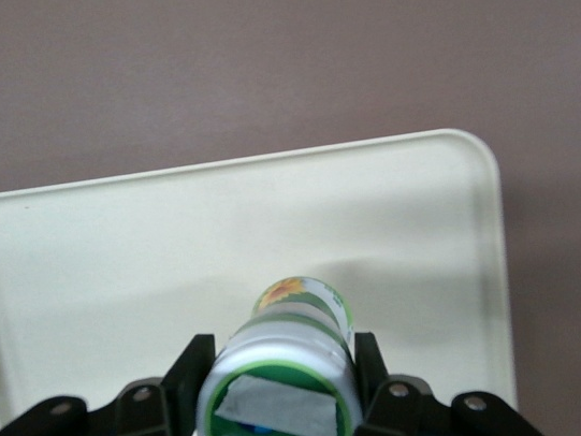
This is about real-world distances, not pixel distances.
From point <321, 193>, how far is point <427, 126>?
About 0.085 m
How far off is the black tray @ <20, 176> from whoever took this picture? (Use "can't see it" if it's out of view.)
can't see it
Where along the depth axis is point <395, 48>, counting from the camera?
About 0.267 m
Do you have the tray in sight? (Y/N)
Y
